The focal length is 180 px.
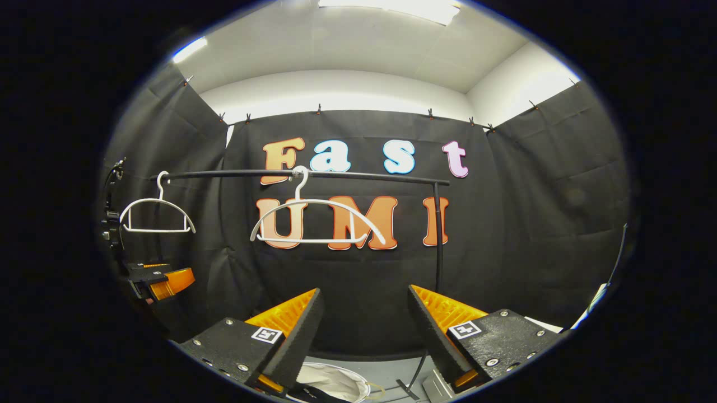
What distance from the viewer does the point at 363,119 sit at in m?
1.065

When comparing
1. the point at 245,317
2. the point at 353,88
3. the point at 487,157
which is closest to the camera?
the point at 245,317

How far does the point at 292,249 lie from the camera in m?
0.915

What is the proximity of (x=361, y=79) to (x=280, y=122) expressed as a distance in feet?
4.038

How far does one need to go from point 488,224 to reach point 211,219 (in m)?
1.655

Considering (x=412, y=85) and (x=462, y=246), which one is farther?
(x=412, y=85)

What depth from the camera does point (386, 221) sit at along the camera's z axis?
0.943m

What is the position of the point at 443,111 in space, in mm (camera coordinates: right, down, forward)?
(937, -1205, 1582)

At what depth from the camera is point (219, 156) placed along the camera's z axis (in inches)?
34.21

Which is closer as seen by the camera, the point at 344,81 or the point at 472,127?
the point at 472,127

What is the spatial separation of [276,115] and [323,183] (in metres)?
0.842

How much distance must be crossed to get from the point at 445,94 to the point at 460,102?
215mm

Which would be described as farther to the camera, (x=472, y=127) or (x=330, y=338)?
(x=472, y=127)

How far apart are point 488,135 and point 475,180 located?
1.798 ft

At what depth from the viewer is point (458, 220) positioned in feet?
3.049

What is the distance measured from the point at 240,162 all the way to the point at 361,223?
2.951ft

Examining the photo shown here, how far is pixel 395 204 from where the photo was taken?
3.131 ft

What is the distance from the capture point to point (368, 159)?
39.57 inches

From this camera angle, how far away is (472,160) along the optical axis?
0.998m

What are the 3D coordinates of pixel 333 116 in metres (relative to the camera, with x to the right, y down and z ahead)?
(-0.178, -0.693, 1.068)

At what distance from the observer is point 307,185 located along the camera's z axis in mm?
972

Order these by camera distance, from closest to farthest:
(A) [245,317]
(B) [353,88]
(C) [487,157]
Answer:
(A) [245,317]
(C) [487,157]
(B) [353,88]

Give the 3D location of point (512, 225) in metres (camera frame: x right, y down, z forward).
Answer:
(1.010, 0.146, 0.853)
